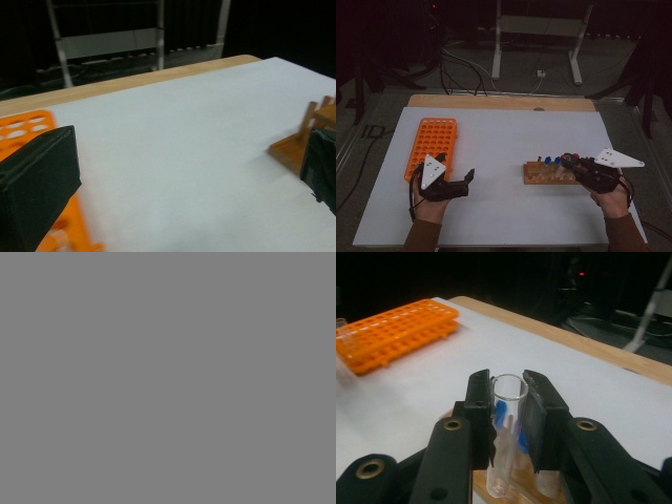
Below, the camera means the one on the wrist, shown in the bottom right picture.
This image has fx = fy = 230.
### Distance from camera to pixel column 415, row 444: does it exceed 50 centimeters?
Nope

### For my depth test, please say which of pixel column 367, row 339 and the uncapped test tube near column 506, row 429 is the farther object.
pixel column 367, row 339

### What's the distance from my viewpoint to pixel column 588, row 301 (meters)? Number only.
2.176

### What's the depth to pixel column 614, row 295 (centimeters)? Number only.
158.5

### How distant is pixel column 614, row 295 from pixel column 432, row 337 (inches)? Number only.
59.3

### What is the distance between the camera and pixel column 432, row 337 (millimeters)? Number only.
453

